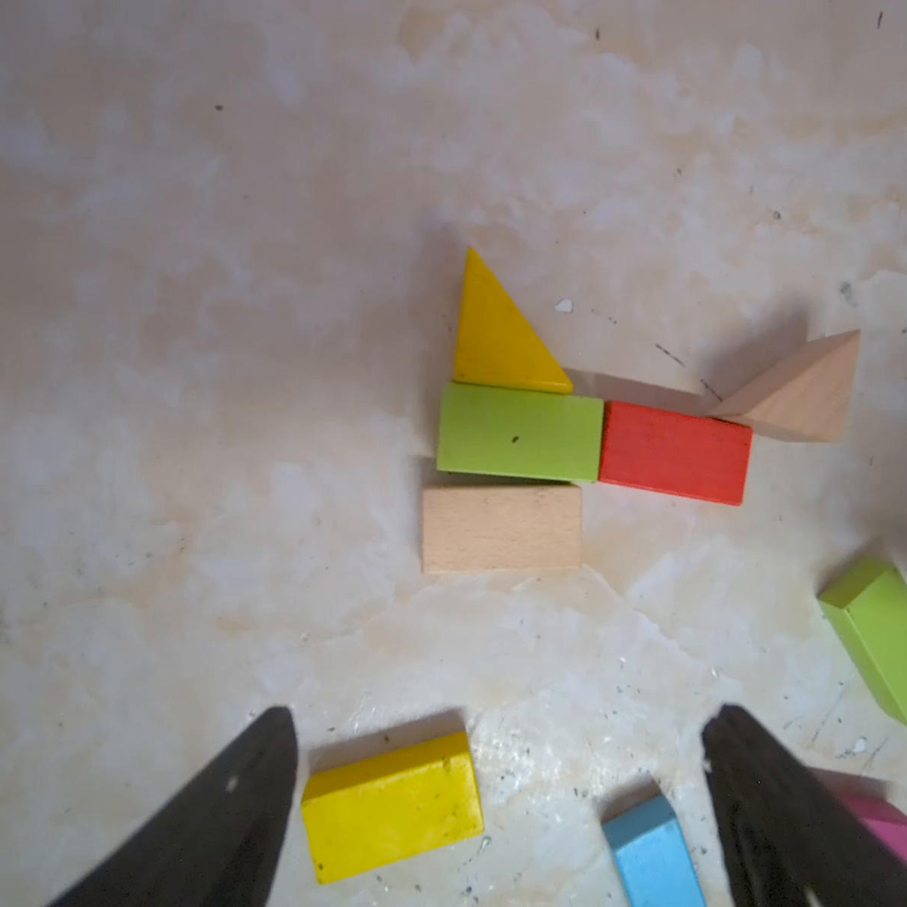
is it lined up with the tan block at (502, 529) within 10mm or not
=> no
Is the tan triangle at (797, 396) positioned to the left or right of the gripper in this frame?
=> I'd say right.
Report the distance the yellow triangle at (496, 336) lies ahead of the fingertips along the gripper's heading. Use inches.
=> Something like 4.1in.
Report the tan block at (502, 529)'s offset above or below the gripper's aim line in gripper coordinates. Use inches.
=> It's 0.8in down.
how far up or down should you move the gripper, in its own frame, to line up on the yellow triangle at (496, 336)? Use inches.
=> It's 1.7in up in the gripper's frame.
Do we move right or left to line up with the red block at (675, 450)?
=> Right, that's it.
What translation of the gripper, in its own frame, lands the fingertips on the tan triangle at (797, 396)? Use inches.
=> Move 4.2in right, 0.8in up and 4.3in forward.
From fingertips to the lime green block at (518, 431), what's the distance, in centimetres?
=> About 10.6cm straight-line.
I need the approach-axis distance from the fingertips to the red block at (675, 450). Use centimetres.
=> About 11.0cm.
